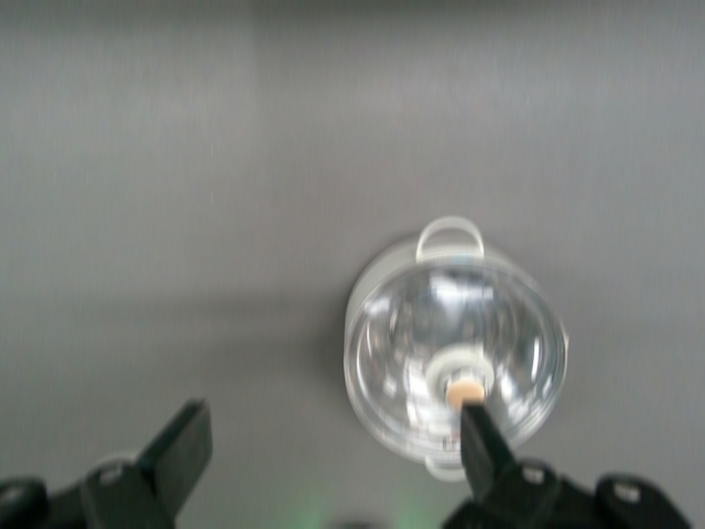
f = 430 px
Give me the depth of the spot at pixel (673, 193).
Depth: 542mm.
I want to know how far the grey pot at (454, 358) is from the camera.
That's 417mm.
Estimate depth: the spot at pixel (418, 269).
That's 445mm.
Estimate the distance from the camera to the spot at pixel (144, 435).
The depth is 638mm.
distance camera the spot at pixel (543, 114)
About 524mm from the camera.
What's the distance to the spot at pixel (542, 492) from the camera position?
Estimated at 96mm.
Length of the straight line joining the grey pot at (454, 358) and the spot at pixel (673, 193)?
They're about 383mm apart.
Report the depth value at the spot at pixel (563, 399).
That's 612mm.
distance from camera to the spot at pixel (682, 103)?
Estimated at 518mm.
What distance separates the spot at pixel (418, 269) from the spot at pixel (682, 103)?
Around 399mm, point to point.
